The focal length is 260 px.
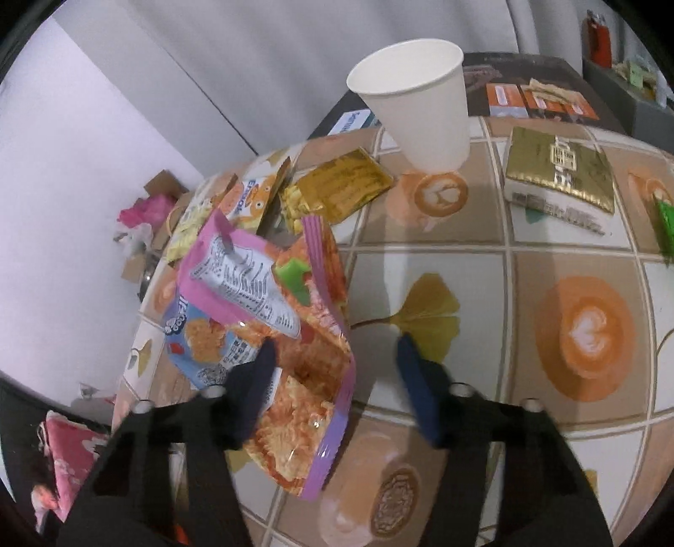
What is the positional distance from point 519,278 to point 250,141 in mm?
1199

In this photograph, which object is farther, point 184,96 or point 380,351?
point 184,96

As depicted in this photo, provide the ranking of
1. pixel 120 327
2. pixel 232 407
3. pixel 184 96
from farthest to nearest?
pixel 120 327 > pixel 184 96 > pixel 232 407

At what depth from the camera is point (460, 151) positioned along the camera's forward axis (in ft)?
0.51

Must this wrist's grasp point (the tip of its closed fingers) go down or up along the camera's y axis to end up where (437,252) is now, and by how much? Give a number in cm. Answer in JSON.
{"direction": "up", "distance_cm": 5.2}

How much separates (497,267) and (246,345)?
0.16 metres

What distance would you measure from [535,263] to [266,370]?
5.71 inches

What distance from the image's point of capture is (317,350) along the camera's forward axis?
12.5 cm

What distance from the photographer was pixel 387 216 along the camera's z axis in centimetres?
17.4

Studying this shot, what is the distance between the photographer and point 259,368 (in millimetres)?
92

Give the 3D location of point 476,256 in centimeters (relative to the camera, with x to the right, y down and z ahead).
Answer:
(8.1, -1.3, 13.1)

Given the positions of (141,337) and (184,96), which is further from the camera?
(184,96)

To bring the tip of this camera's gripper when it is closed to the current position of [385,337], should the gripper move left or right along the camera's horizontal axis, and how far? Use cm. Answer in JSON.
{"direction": "right", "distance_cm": 2.6}

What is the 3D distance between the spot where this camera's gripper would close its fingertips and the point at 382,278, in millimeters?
52

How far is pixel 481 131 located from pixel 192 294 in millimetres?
263

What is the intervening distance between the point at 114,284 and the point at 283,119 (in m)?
1.09

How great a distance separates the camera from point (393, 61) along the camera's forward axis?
4.87 inches

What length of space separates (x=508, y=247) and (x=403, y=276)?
66 mm

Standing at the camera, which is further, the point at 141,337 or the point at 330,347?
the point at 141,337

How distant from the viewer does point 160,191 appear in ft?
3.11

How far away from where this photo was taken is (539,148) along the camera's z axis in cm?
10.8

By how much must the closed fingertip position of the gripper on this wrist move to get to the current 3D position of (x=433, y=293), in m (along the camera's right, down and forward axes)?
(0.053, -0.029, 0.005)

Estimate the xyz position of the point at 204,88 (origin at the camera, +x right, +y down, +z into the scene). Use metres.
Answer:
(-0.533, -0.785, 0.759)

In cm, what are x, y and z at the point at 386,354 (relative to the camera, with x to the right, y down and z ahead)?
(2.7, 4.0, 13.0)

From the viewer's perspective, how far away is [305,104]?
31.59 inches

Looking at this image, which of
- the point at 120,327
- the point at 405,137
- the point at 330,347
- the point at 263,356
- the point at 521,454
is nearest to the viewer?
the point at 521,454

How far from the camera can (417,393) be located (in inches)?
3.28
